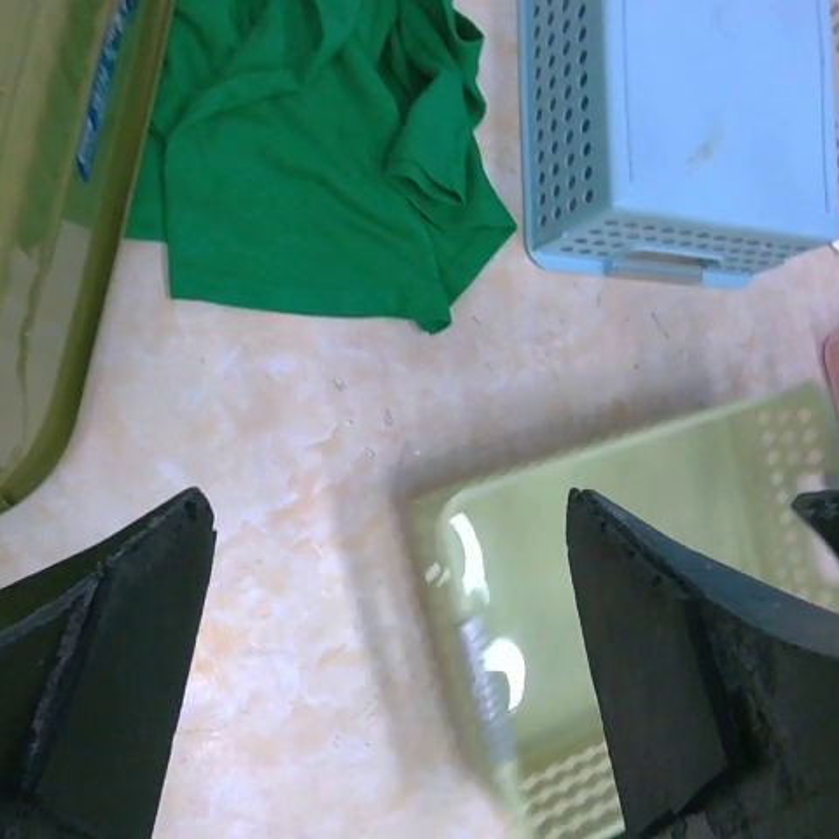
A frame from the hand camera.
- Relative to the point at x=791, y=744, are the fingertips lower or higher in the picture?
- Higher
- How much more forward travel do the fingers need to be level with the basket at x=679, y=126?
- 325 mm
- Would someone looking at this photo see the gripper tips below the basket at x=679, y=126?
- Yes
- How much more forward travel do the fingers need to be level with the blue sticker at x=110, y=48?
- 235 mm
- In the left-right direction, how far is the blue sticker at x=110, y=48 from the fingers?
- 125 mm to the left
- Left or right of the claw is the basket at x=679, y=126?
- Right
